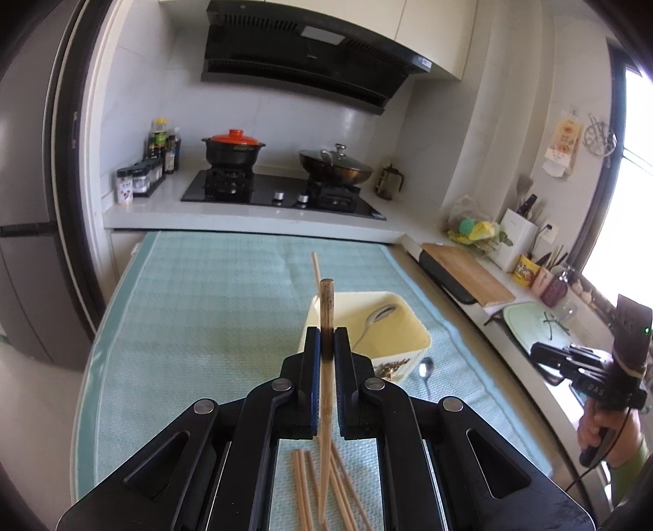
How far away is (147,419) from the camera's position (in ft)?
0.770

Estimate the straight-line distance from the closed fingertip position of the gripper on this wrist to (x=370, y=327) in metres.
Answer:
0.288

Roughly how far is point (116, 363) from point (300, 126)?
46.83 inches

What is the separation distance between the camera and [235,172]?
84.8 cm

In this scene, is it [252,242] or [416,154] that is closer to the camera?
[252,242]

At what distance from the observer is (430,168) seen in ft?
3.408

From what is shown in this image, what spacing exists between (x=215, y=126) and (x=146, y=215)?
635mm

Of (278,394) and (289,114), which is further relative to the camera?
(289,114)

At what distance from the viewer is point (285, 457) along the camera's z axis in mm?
259

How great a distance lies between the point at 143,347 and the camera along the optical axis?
32.4 cm

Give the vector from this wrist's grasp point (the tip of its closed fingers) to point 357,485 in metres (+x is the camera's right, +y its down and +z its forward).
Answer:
(0.044, 0.246, 0.107)

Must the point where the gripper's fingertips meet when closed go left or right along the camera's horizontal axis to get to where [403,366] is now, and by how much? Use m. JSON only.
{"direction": "right", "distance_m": 0.112}

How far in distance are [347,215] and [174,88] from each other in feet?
3.253

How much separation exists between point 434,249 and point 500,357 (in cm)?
40.9

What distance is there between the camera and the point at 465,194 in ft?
3.238

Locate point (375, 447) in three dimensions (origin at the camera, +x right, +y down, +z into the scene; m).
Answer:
(0.074, 0.256, 0.294)

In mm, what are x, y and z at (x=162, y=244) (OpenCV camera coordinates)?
(-427, -67, 564)

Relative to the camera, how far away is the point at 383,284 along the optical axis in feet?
2.214

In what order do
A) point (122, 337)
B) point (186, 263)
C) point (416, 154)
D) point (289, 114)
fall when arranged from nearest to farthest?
1. point (122, 337)
2. point (186, 263)
3. point (289, 114)
4. point (416, 154)

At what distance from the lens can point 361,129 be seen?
46.16 inches

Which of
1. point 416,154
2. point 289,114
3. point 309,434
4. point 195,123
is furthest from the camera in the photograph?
point 416,154

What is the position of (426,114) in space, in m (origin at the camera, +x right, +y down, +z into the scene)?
(0.514, -0.781, 1.019)

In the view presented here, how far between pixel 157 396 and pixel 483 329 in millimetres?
718

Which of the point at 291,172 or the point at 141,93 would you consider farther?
the point at 291,172

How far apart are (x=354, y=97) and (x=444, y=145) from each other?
0.477 meters

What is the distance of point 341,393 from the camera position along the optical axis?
7.9 cm

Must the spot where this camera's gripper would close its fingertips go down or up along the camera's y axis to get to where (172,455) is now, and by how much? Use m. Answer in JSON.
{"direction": "down", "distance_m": 0.017}
